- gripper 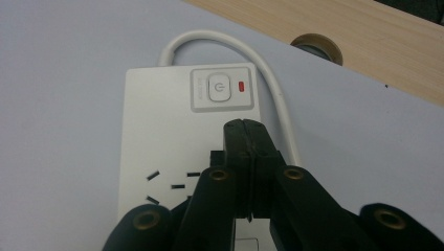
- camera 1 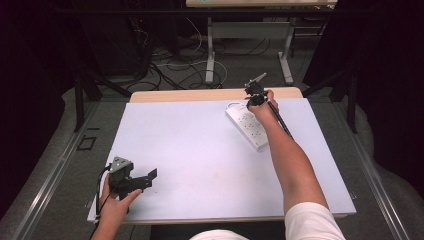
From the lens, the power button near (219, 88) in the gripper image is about 14cm away.
